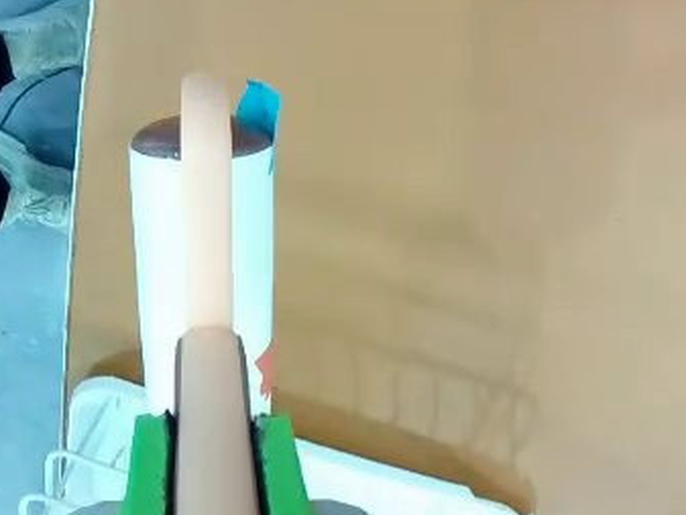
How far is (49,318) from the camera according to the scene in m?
1.407

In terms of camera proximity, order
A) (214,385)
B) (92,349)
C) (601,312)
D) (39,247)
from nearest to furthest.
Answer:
(214,385)
(601,312)
(92,349)
(39,247)

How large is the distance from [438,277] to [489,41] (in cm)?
13.0

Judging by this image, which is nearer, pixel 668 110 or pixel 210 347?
pixel 210 347

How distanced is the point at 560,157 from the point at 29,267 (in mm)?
1231

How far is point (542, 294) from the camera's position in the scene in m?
0.389

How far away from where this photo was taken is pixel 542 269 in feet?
1.252

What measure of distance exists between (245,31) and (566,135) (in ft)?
0.535

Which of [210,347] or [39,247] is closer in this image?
[210,347]

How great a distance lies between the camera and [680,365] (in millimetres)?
394

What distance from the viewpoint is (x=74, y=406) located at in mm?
433

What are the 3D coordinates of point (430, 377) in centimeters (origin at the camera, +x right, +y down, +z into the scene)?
(5.2, 7.0, 42.9)

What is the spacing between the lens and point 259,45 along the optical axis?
1.134 ft

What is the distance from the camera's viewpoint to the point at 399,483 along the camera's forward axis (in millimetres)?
448

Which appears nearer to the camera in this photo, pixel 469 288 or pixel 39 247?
pixel 469 288

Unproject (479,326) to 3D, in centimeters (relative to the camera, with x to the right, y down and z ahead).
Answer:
(7.7, 3.8, 40.6)

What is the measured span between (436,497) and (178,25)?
318 mm

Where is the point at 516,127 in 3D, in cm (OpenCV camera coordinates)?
(8.4, -6.2, 34.6)

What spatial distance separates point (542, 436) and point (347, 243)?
0.175 m

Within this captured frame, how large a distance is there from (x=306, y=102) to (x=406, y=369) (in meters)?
0.168

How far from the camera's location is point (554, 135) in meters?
0.345

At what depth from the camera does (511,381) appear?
1.378 feet

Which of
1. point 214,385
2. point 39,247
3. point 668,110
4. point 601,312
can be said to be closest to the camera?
point 214,385
